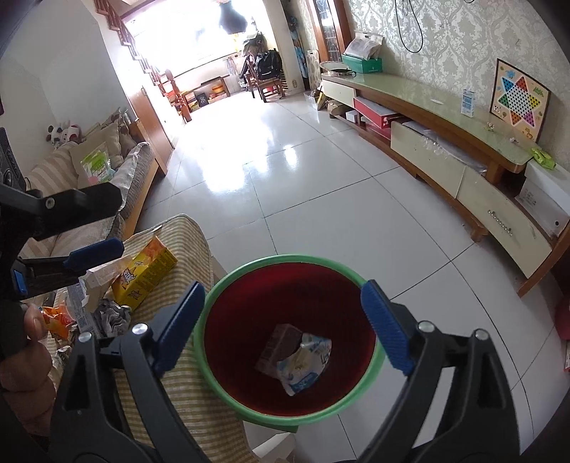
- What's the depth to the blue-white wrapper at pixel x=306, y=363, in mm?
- 269 mm
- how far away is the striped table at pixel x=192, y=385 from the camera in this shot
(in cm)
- 19.7 cm
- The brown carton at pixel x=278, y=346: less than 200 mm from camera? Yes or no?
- no
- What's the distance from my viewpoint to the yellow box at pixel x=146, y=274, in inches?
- 11.5 in
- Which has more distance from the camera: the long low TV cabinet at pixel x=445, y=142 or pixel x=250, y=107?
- pixel x=250, y=107
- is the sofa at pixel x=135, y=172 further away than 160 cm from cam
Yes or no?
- no
